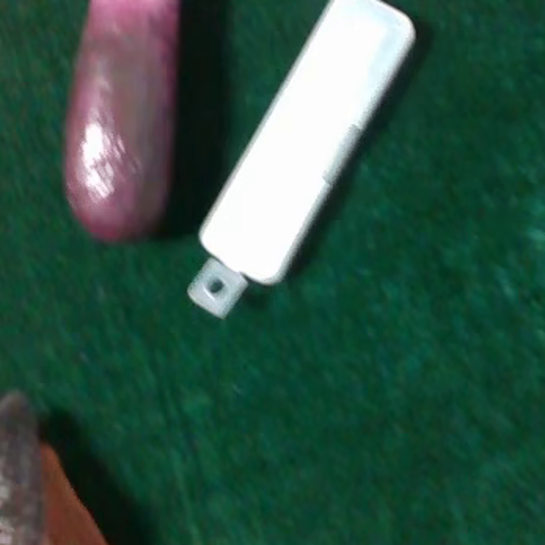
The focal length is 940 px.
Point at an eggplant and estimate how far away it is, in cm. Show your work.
Pixel: (121, 98)
Endpoints: (81, 33), (179, 41)
Size in pixels = √((179 − 81)² + (41 − 33)²) = 98 px
Real size ≈ 3.9 cm
Distance from the camera = focal length × real size / size in pixels = 940 × 3.9 / 98 = 37.4 cm
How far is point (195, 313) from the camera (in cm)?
41.1
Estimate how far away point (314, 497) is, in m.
0.397
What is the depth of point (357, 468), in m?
0.396
